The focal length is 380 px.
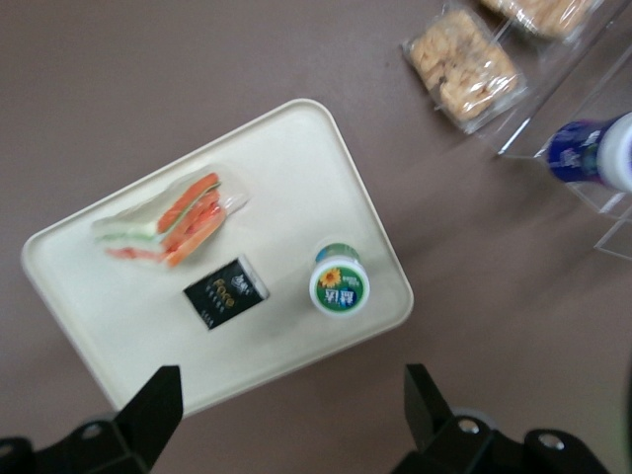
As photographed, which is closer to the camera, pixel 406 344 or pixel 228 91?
pixel 228 91

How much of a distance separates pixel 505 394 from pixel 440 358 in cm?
9.2

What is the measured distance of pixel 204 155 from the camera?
15.97 inches

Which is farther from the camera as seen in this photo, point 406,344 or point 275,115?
point 406,344

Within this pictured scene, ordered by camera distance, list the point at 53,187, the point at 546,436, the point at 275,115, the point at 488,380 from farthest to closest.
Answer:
the point at 488,380
the point at 53,187
the point at 275,115
the point at 546,436

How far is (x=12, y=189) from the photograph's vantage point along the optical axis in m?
0.421

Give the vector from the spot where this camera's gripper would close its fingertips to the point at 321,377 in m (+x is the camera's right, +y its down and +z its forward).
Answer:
(0.011, 0.114, 0.299)

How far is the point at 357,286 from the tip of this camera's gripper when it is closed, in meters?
0.194

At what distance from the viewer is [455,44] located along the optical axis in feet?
1.133

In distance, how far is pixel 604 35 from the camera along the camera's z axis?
14.58 inches

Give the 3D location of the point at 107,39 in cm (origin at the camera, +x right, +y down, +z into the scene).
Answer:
(-22.0, -20.5, 38.8)

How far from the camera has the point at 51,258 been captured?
1.425 feet

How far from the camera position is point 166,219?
329 mm

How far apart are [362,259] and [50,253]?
0.357m

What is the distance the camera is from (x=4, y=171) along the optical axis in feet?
1.370

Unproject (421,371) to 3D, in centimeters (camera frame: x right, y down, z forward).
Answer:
(3.4, 4.6, 12.9)

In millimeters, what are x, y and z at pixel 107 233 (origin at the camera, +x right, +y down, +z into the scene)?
(-209, -4, 370)

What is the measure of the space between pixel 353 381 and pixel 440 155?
0.914 ft

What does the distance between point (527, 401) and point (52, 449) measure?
497 mm

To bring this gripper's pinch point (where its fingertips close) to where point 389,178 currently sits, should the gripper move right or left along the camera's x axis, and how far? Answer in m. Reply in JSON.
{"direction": "right", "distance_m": 0.084}

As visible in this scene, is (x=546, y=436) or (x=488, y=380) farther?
(x=488, y=380)

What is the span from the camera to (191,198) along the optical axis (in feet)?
1.187

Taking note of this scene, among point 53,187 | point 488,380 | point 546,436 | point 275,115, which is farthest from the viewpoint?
point 488,380

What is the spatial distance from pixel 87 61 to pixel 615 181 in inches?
18.88

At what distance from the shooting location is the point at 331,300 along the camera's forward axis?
0.347m

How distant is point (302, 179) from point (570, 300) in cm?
33.1

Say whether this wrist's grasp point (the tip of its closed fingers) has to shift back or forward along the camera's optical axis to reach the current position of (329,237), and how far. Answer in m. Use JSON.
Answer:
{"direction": "forward", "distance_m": 0.265}
